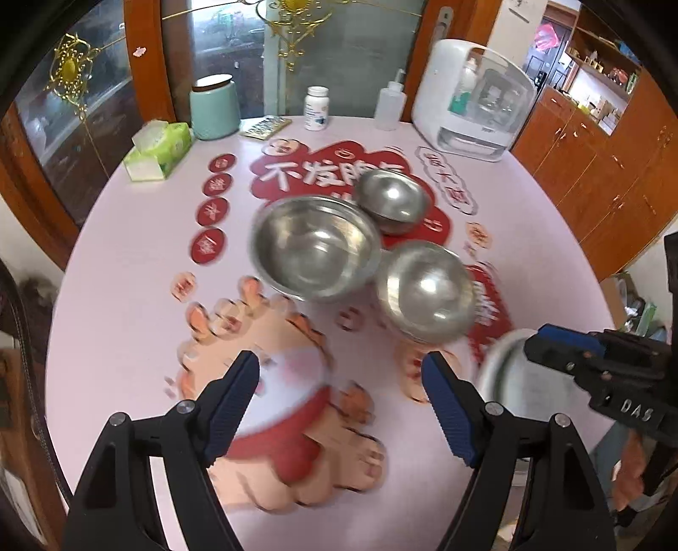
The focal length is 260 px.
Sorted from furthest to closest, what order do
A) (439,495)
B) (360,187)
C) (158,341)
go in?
1. (360,187)
2. (158,341)
3. (439,495)

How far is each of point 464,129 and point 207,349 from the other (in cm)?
63.7

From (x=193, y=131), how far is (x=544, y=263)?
81.1 cm

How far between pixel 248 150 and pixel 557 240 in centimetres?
73.5

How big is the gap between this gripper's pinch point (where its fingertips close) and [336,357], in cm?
15.9

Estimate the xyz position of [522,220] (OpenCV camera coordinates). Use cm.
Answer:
(41.7, -15.1, 46.4)

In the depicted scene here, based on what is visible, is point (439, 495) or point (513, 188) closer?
point (439, 495)

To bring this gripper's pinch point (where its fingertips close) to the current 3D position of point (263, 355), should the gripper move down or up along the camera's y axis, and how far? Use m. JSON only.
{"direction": "down", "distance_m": 0.040}

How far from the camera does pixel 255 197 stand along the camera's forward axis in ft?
1.264

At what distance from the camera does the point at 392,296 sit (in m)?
0.258

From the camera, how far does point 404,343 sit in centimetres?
30.1

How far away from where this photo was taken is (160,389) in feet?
0.764

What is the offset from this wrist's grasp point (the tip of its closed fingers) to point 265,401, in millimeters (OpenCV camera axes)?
(-75, 85, 119)

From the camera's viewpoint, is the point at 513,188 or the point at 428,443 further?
the point at 513,188

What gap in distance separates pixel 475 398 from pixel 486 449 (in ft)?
0.081

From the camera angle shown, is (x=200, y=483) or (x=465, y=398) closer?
(x=200, y=483)

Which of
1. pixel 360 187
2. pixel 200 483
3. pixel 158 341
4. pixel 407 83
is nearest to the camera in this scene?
pixel 200 483

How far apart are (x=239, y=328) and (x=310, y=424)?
134 mm

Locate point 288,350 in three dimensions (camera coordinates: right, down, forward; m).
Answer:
(-0.054, 0.069, 0.280)

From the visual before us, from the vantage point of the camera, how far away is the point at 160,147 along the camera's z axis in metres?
0.359

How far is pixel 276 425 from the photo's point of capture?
0.783 ft

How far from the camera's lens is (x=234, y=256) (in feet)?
1.078

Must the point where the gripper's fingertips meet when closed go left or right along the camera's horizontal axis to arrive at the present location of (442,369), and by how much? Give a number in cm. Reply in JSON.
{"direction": "right", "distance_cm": 4.4}

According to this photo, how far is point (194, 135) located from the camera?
46.5 cm

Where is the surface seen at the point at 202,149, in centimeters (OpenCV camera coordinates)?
(-28.7, -29.3, 44.5)

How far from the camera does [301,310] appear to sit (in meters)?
0.305

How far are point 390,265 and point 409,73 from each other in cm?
59.1
